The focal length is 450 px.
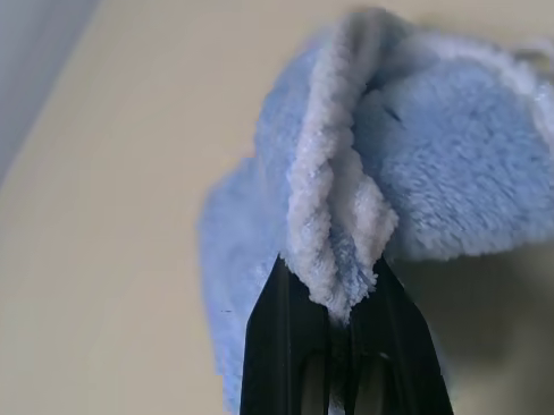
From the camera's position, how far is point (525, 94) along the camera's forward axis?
0.11m

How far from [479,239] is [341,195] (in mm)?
40

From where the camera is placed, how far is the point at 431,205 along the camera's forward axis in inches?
4.30

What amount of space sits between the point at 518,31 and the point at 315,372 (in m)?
0.18

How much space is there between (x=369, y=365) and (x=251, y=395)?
23 millimetres

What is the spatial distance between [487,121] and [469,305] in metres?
0.09

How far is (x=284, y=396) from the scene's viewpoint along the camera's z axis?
0.07 m

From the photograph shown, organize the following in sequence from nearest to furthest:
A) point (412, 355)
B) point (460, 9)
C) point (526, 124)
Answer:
1. point (412, 355)
2. point (526, 124)
3. point (460, 9)

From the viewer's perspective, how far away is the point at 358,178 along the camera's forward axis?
102 millimetres

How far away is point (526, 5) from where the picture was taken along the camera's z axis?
0.613 ft

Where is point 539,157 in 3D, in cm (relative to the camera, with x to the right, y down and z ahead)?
(6.4, -1.2, 10.7)

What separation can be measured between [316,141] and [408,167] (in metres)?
0.03

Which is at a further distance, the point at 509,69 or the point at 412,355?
the point at 509,69

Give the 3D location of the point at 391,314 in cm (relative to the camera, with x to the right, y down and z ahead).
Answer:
(2.2, 2.1, 8.7)

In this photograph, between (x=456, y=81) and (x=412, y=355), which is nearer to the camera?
(x=412, y=355)

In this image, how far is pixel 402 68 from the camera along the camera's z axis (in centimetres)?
13.0

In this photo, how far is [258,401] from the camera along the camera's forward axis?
73 millimetres

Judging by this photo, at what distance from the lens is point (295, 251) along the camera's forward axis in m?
0.09

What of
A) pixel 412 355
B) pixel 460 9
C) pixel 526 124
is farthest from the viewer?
pixel 460 9

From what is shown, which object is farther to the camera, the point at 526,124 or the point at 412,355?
the point at 526,124

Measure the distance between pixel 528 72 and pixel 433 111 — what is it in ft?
0.08

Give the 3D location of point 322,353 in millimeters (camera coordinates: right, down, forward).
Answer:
(9, 27, 83)

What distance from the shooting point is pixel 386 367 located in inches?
3.10
